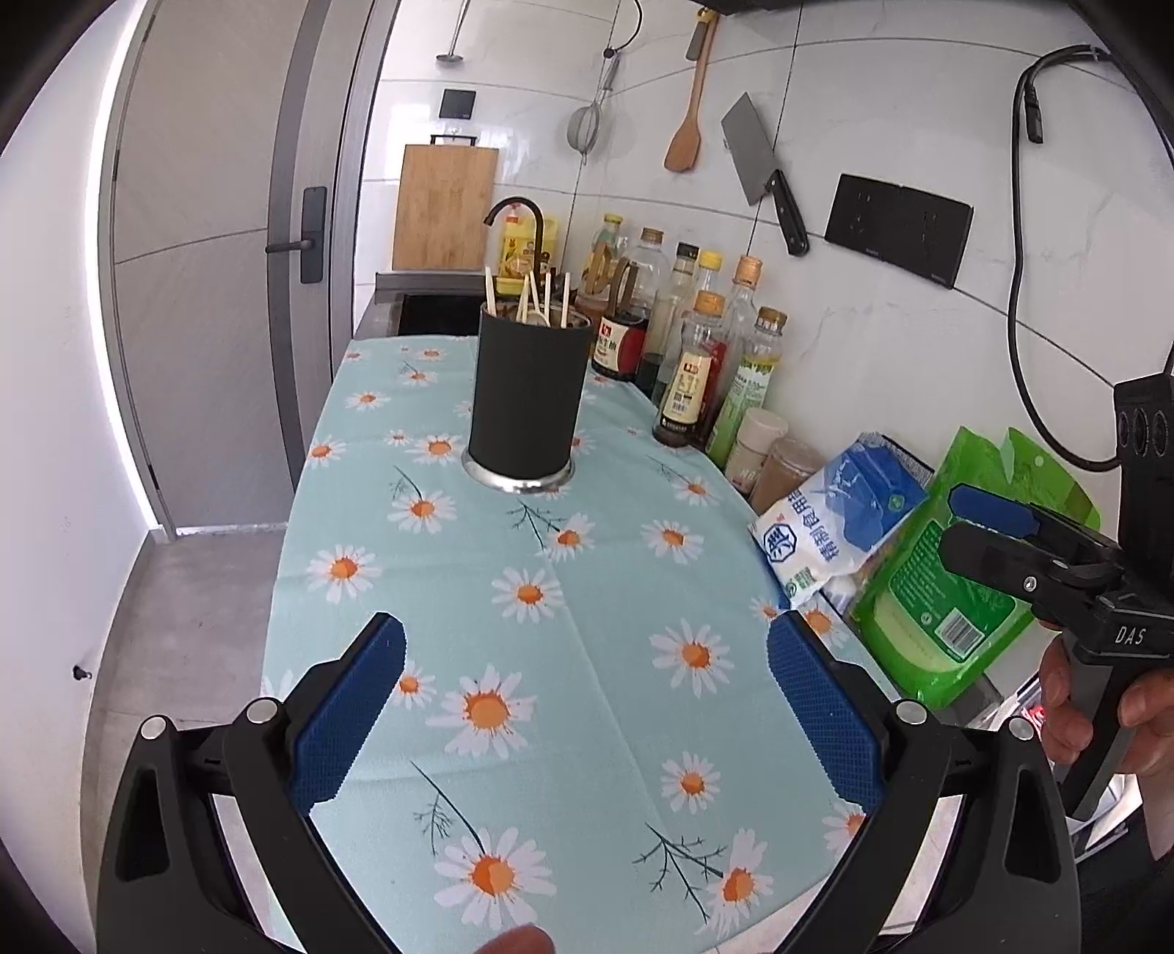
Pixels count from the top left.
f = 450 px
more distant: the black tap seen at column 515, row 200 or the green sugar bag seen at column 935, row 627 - The black tap.
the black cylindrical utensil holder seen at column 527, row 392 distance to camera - 38.7 centimeters.
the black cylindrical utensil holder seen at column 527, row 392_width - 9.8 centimeters.
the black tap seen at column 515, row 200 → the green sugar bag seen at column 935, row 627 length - 110.5 centimeters.
